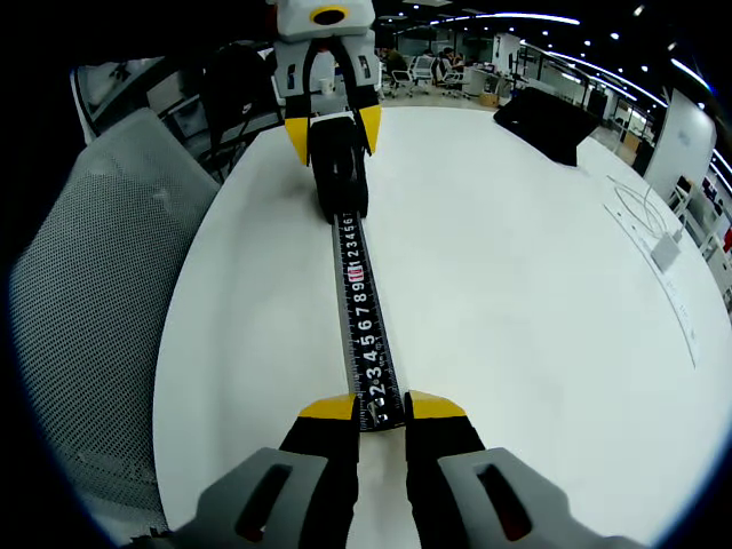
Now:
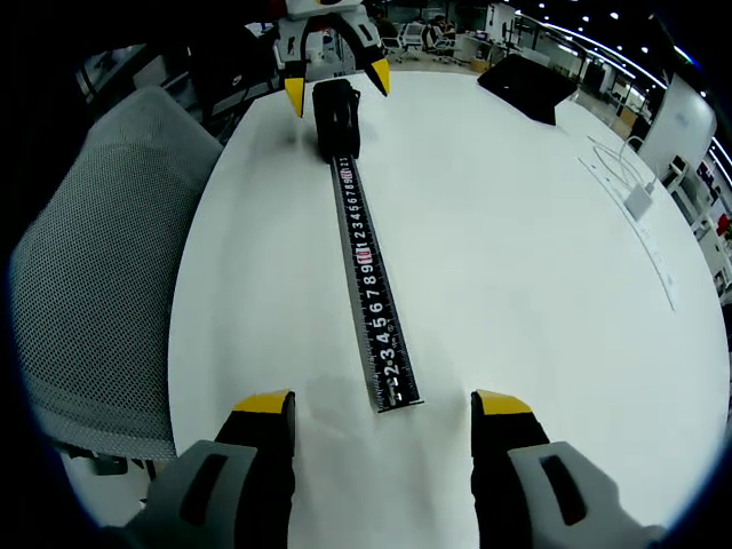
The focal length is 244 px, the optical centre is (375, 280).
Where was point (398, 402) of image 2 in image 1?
moved
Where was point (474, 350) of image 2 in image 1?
hidden
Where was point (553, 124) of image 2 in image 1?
[574, 165]
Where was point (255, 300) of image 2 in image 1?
[241, 389]
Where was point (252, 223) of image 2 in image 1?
[240, 291]
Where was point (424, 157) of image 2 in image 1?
[441, 214]
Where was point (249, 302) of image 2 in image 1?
[235, 391]
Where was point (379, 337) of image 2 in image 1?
moved
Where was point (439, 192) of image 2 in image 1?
[458, 263]
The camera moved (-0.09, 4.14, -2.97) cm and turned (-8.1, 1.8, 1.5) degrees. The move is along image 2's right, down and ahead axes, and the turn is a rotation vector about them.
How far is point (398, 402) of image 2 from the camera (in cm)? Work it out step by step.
In image 1: it moved, so can't triangulate
Estimated depth ≈ 12.0 cm
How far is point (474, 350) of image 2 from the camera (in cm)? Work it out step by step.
In image 1: hidden, so can't triangulate
Estimated depth ≈ 14.7 cm
